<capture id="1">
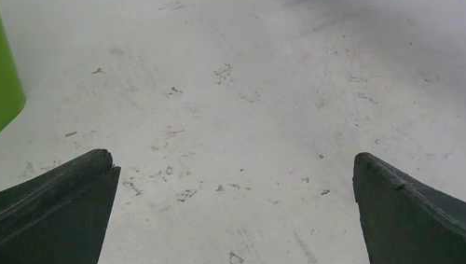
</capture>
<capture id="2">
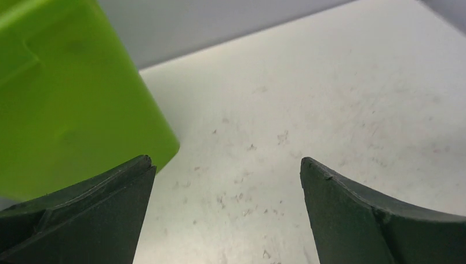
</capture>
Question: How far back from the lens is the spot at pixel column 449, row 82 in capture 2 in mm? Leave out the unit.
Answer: 543

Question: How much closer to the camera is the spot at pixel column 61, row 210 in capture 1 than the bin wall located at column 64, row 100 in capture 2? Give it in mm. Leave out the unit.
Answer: 185

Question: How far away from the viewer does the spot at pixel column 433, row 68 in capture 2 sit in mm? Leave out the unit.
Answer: 568

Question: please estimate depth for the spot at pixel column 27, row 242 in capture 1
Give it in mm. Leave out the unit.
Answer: 93

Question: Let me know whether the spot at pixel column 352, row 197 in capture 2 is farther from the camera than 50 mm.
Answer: yep

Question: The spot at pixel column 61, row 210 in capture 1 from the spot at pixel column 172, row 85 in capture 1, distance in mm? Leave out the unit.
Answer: 388

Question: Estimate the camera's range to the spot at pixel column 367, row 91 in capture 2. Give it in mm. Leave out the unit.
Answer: 563

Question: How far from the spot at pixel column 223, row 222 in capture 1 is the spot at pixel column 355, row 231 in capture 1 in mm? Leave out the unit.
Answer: 136

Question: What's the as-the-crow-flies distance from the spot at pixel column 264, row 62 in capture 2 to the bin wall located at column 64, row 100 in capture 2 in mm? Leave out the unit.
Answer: 483

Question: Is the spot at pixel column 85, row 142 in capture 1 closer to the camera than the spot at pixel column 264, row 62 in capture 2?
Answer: yep

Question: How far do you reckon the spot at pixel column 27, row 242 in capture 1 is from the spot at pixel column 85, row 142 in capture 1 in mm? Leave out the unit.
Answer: 353

